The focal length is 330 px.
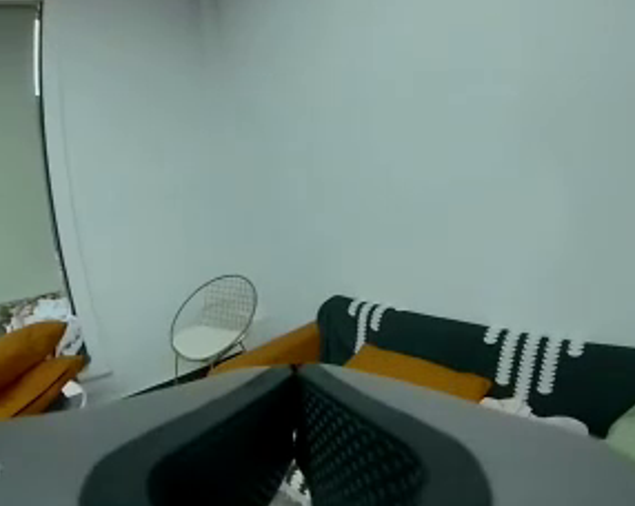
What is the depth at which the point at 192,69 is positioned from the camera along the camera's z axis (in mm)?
2120

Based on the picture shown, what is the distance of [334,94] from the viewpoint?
5.002 feet

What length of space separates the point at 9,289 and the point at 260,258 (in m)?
1.715

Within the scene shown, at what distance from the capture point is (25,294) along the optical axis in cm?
180.6

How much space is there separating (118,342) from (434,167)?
218.3 centimetres

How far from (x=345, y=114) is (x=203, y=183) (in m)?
1.251

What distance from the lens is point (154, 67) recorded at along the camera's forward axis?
77.14 inches

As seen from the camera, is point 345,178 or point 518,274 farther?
point 345,178

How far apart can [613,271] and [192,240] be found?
2.320 meters

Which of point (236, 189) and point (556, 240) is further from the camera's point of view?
point (236, 189)

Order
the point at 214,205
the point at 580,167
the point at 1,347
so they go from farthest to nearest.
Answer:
the point at 214,205, the point at 1,347, the point at 580,167

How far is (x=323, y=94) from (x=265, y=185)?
702 mm

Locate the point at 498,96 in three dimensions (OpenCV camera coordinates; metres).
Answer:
(0.653, -0.539, 1.035)

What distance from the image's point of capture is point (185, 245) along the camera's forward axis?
2.267 metres

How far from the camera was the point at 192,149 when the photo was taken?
2.212m

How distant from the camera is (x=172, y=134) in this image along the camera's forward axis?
211.0 centimetres

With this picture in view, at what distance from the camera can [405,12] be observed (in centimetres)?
115.5

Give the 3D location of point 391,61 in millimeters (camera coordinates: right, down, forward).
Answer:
(326, -809, 1270)

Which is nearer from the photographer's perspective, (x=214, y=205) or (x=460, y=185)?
(x=460, y=185)

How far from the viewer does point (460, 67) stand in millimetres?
1090

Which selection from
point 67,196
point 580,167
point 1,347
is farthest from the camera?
point 67,196

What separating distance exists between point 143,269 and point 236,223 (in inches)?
28.25

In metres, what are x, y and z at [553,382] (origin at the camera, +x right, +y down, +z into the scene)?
(0.849, 0.490, 1.068)
